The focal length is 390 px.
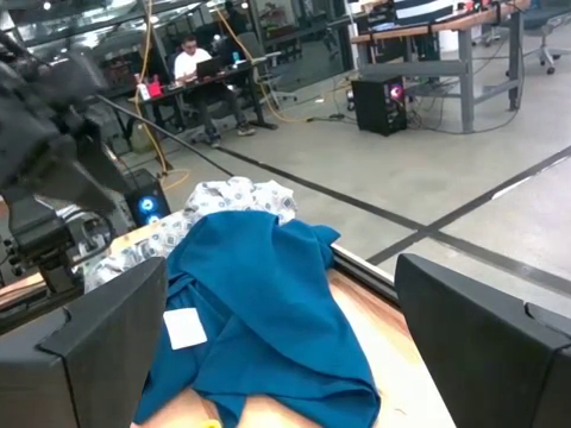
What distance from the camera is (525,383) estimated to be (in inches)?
2.74

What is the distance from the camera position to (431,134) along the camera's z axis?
11.031 feet

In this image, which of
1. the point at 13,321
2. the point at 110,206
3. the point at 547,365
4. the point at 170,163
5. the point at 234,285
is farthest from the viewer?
the point at 170,163

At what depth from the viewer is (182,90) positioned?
4.01 metres

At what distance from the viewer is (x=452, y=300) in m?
0.09

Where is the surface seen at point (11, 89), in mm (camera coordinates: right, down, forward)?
(-243, -110, 322)

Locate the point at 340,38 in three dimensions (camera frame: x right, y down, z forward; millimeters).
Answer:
(702, -2258, 5054)

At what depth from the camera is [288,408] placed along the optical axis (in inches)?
15.14

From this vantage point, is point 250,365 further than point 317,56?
No

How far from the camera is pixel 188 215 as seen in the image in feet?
2.02

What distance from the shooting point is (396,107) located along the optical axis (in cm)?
346.1

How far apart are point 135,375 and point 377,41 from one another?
3853 mm

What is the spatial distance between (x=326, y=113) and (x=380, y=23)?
49.77 inches

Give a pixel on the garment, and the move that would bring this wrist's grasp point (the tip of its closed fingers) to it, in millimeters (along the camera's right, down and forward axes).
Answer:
(256, 299), offset (-36, 81, 344)

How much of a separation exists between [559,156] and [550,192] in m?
0.48

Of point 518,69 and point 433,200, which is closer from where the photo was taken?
point 433,200

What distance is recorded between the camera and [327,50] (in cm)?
507.8

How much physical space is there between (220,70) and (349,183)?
2297mm
